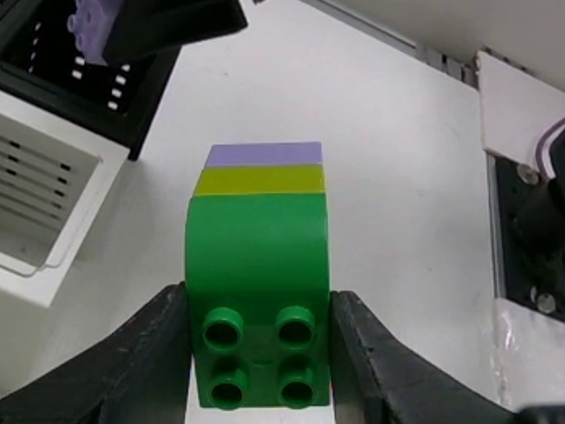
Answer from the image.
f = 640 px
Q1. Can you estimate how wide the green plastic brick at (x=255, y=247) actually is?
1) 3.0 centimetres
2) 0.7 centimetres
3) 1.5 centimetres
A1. 1)

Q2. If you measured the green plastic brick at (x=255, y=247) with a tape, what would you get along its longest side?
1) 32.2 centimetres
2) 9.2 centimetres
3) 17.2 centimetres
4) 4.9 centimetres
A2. 4)

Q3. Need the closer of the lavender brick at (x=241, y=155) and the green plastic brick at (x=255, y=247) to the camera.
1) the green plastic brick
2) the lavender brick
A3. 1)

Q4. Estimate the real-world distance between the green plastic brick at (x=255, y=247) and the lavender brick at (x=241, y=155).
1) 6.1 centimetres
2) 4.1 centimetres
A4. 2)

